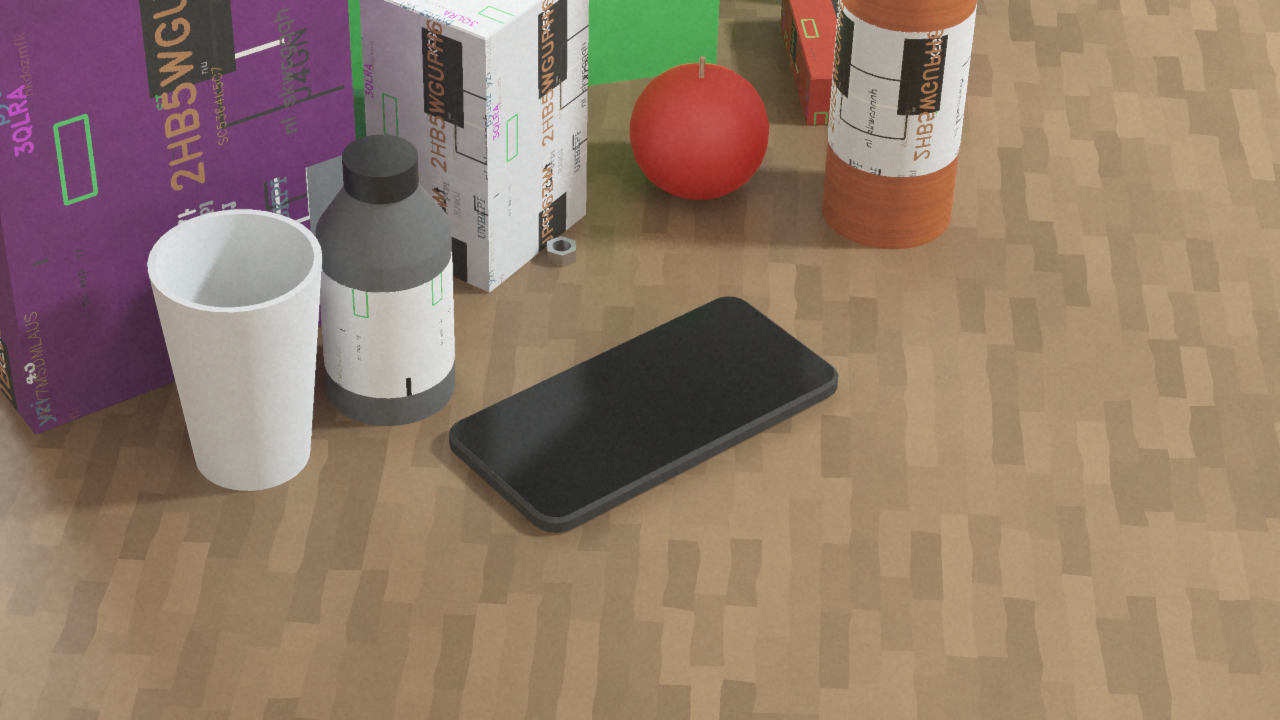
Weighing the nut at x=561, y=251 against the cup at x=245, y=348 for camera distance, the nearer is the cup.
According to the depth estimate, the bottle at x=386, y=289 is 104 cm from the camera.
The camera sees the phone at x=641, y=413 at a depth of 108 cm.
